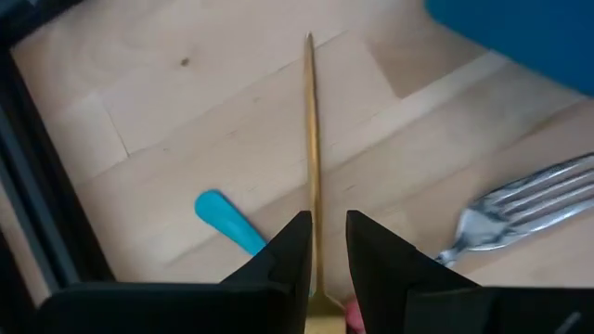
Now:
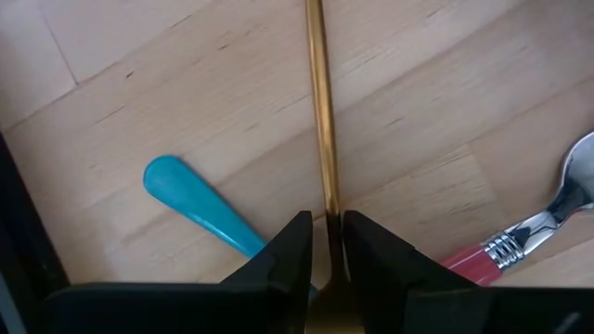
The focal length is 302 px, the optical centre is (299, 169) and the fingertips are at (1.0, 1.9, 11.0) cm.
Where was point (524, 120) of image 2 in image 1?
[436, 188]
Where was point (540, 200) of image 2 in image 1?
[448, 240]
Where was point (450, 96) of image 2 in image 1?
[393, 165]
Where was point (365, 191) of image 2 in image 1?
[335, 232]
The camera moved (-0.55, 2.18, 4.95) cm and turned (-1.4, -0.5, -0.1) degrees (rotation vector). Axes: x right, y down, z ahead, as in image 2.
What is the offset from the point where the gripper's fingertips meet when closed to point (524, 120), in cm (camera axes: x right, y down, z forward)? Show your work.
In image 1: (436, 188)
Lens distortion: small
With the camera's turn undone = (436, 188) rotated by (1.4, 0.5, 0.1) degrees = (439, 181)
Parallax in x = 439 - 524 = -85 px
Pixels from centre = 439 - 299 = 140 px
Depth = (focal length × move right - pixels from centre × move ahead) / parallax = (302 × (-0.55) - 140 × 4.95) / (-85) = (-166.1 - 693) / (-85) = -859.1 / (-85) = 10.1 cm
Right of the camera = (x - centre x) × depth / focal length = (524 - 299) × 10.1 / 302 = 7.5 cm
Down from the camera = (y - centre y) × depth / focal length = (120 - 169) × 10.1 / 302 = -1.6 cm
From the fingertips = (right, down, depth) - fingertips = (7.5, -1.6, 10.1) - (1.0, 1.9, 11.0) = (6.5, -3.5, -0.9) cm
Is that point where the fingertips would close? no
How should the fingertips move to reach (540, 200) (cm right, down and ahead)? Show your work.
In image 1: (448, 240)
Lens distortion: small
With the camera's turn undone = (448, 240) rotated by (1.4, 0.5, 0.1) degrees = (450, 233)
Parallax in x = 450 - 540 = -90 px
Pixels from centre = 450 - 299 = 151 px
Depth = (focal length × move right - pixels from centre × move ahead) / parallax = (302 × (-0.55) - 151 × 4.95) / (-90) = (-166.1 - 747.45) / (-90) = -913.55 / (-90) = 10.2 cm
Right of the camera ≈ 8.3 cm
Down from the camera ≈ 1.1 cm
From the fingertips = (right, down, depth) - fingertips = (8.3, 1.1, 10.2) - (1.0, 1.9, 11.0) = (7.3, -0.8, -0.8) cm
Is that point where the fingertips would close? no
